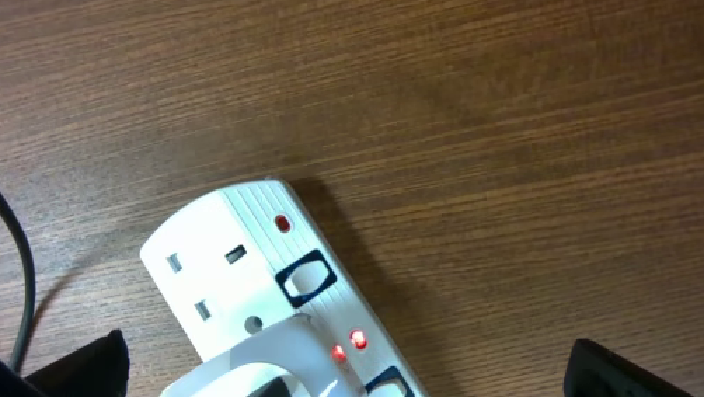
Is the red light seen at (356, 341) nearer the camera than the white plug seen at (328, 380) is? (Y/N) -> N
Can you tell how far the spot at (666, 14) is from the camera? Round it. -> Somewhere near 19 cm.
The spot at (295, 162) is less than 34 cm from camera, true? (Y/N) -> Y
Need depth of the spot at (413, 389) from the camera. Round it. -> Close to 18 cm.
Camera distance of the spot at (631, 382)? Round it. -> Somewhere near 7 cm.
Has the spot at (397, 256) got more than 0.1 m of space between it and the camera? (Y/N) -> Y
